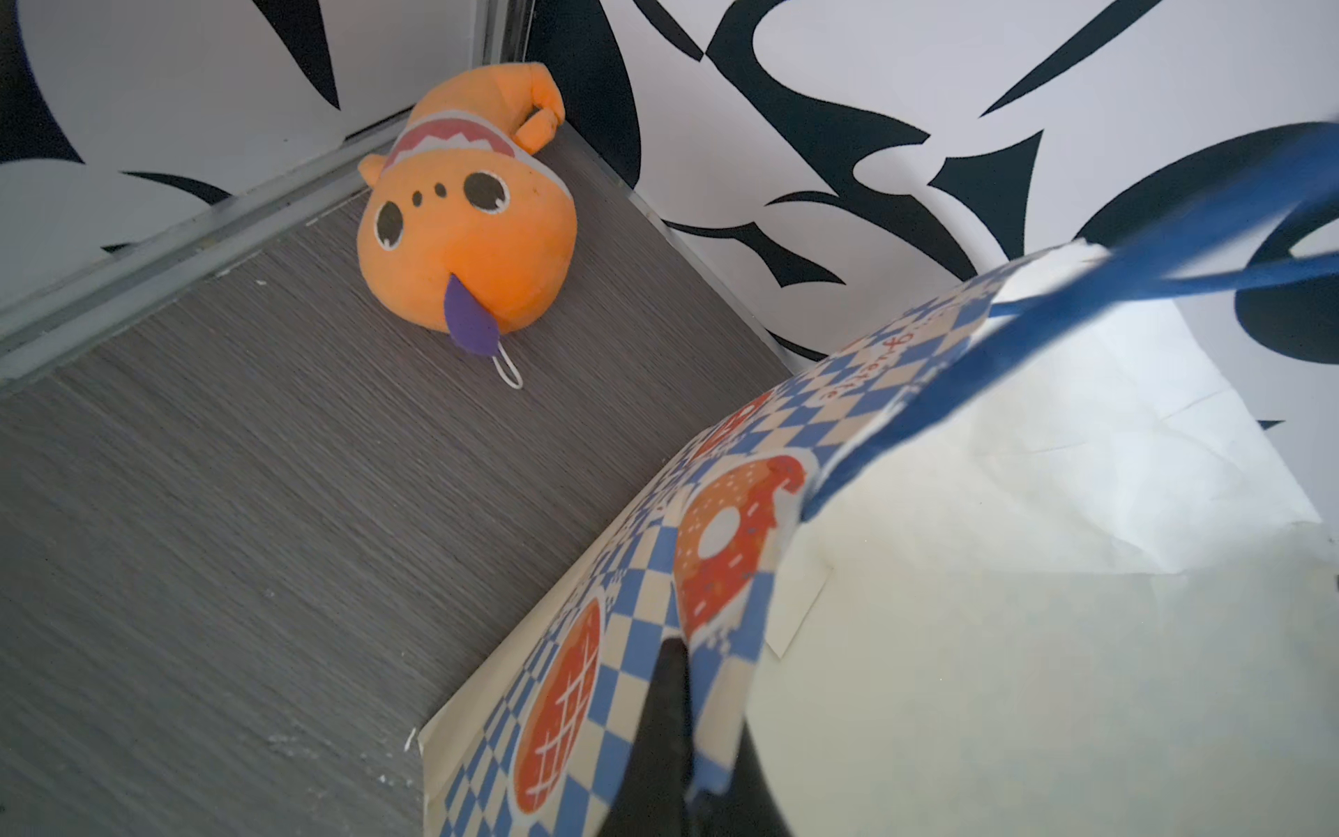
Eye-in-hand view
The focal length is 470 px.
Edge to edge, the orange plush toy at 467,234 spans 11.9 centimetres.
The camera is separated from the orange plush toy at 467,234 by 24.7 centimetres.
